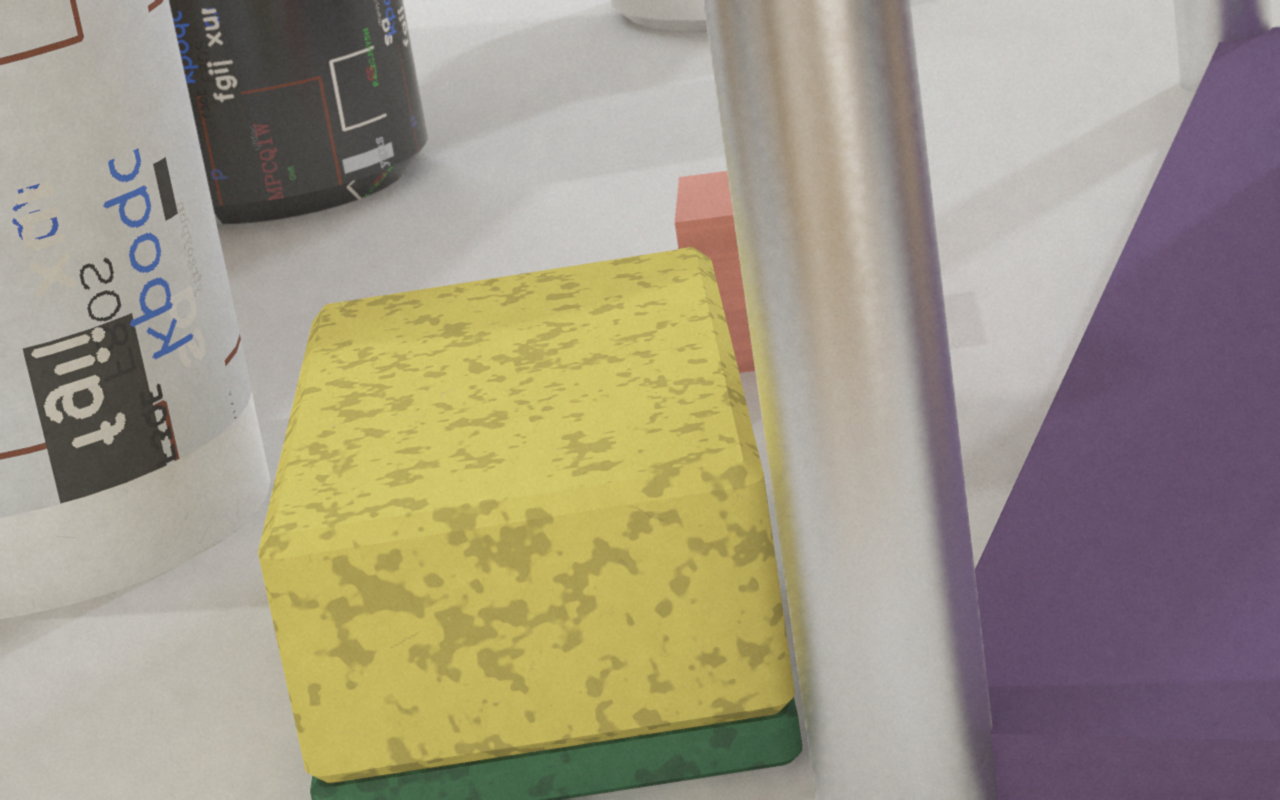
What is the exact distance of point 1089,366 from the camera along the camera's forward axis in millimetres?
362

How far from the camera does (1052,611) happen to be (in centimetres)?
29.2

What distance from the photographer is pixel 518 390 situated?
310 millimetres

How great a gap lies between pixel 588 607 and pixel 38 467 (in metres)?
0.109

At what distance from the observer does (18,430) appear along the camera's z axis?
0.354m

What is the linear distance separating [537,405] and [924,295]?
7.0cm

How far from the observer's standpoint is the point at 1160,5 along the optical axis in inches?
23.81

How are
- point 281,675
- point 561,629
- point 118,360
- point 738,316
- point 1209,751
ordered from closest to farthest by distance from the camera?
point 1209,751
point 561,629
point 281,675
point 118,360
point 738,316

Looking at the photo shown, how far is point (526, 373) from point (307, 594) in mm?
49

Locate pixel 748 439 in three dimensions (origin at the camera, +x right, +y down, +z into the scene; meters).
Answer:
(0.012, 0.004, 0.287)

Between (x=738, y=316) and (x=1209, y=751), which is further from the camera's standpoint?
(x=738, y=316)

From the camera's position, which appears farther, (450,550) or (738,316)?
(738,316)

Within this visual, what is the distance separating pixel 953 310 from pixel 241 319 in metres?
0.137

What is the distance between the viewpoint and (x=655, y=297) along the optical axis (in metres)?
0.336

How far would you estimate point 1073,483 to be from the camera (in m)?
0.325

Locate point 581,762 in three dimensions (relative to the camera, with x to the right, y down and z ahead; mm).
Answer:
(-7, 40, 287)

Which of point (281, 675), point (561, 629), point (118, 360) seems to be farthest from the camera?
point (118, 360)

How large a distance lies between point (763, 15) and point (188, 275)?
154mm

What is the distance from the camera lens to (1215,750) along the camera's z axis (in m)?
0.260

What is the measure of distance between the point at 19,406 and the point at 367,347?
5.4 cm

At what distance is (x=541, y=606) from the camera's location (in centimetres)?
28.1

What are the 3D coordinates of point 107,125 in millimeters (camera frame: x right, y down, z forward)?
(-73, -38, 353)
